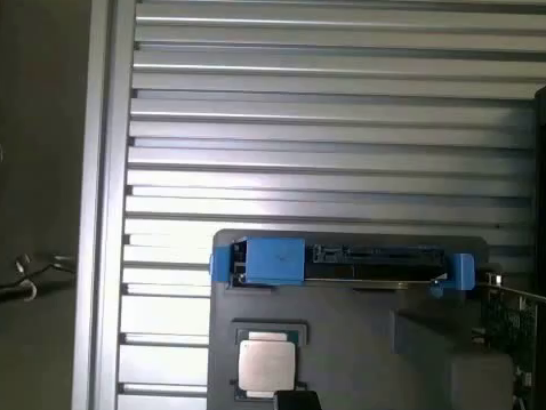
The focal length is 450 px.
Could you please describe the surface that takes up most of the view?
It is a silver metal surface with long parallel ridges and grooves.
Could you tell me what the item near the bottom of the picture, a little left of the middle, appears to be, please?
A computer processor
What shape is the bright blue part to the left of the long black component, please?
It is roughly rectangular.
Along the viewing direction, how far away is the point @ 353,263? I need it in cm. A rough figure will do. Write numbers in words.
Twenty centimetres.
